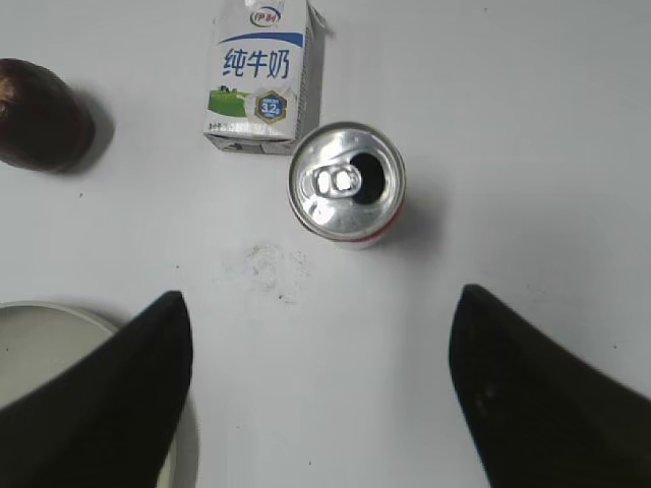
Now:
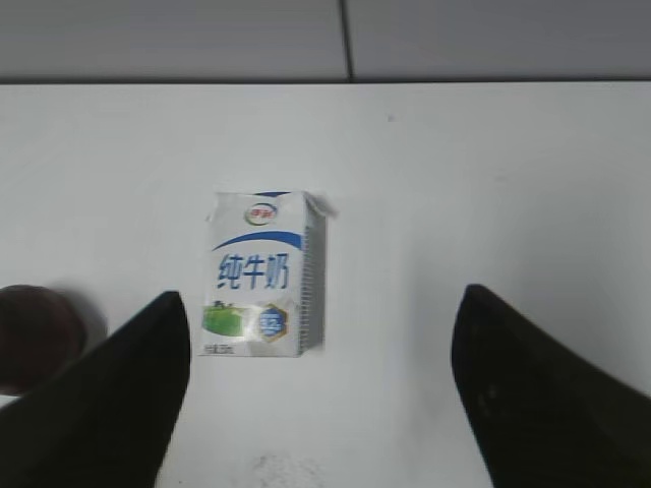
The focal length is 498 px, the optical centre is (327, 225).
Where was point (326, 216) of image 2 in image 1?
[324, 31]
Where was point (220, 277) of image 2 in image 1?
[225, 66]
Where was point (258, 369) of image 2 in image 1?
[255, 171]
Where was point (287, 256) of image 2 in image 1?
[288, 52]
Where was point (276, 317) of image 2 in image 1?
[276, 103]
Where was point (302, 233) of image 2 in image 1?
[303, 32]
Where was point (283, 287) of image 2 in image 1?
[283, 77]
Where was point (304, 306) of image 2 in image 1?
[301, 99]
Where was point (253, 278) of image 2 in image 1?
[256, 68]
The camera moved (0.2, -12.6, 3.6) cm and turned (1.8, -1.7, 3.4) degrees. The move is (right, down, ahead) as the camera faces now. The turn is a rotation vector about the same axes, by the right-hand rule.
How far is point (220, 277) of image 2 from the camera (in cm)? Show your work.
Same point in image 1: (225, 66)
Lens distortion: small
Corrected for the turn = (225, 66) rotated by (-1.8, 1.7, -3.4) degrees = (233, 90)
Disparity in y = 90 − 277 = -187 px
Pixels from centre = 90 − 225 = -135 px
Depth = (focal length × move down − pixels from centre × move ahead) ÷ disparity = (498 × (-12.6) − (-135) × 3.6) ÷ (-187) = (-6274.8 − (-486)) ÷ (-187) = -5788.8 ÷ (-187) = 31.0 cm
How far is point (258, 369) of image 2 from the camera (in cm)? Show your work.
Same point in image 1: (255, 171)
Lens distortion: small
Corrected for the turn = (255, 171) rotated by (-1.8, 1.7, -3.4) degrees = (268, 191)
Disparity in y = 191 − 369 = -178 px
Pixels from centre = 191 − 225 = -34 px
Depth = (focal length × move down − pixels from centre × move ahead) ÷ disparity = (498 × (-12.6) − (-34) × 3.6) ÷ (-178) = (-6274.8 − (-122.4)) ÷ (-178) = -6152.4 ÷ (-178) = 34.6 cm
